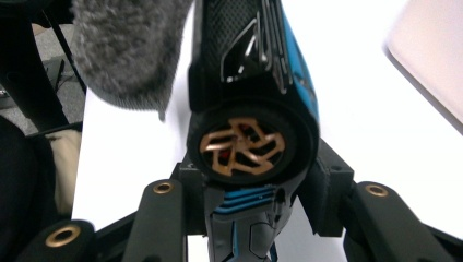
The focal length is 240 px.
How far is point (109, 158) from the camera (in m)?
0.19
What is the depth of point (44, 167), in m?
0.28
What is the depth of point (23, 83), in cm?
39.0
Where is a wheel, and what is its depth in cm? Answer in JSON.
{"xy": [241, 137], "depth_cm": 6.4}
